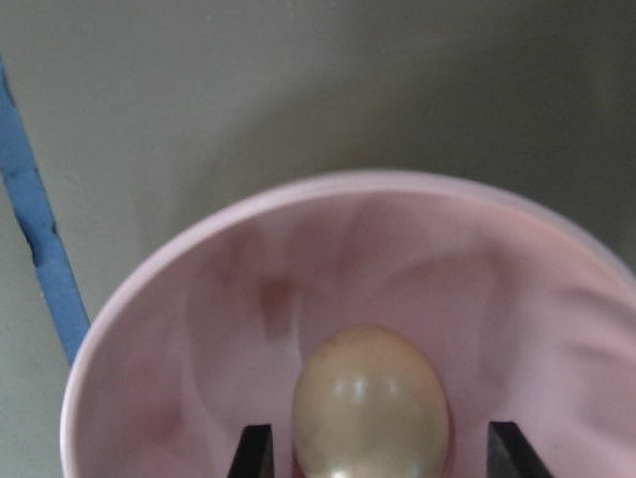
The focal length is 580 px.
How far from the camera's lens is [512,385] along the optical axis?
16.3 cm

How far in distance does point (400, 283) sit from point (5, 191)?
0.367 ft

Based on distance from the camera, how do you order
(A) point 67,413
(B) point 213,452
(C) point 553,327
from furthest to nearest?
(B) point 213,452
(C) point 553,327
(A) point 67,413

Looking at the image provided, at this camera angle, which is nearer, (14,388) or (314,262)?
(314,262)

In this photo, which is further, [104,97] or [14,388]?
[14,388]

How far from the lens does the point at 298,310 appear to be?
0.166m

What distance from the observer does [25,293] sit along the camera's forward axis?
17.3 cm

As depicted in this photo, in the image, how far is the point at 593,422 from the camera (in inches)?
5.69

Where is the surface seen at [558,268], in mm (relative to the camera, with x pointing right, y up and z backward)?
(54, -7, -129)

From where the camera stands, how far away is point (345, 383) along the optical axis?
0.145 meters

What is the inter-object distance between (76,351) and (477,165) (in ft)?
0.431

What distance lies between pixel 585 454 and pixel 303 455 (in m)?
0.072

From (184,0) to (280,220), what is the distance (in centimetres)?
5.9

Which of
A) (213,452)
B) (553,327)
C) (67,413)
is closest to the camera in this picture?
(67,413)

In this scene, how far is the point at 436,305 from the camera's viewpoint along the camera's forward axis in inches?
6.54

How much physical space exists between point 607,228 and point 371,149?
2.88 inches

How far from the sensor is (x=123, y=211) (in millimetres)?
163

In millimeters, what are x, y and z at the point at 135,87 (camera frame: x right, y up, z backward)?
(-47, 39, -151)

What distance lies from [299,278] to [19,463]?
11.9cm

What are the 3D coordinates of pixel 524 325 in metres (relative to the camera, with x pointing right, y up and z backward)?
(0.055, -0.023, -0.153)

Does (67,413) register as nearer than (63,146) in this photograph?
Yes

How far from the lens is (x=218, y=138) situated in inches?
6.08

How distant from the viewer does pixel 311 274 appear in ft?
0.529
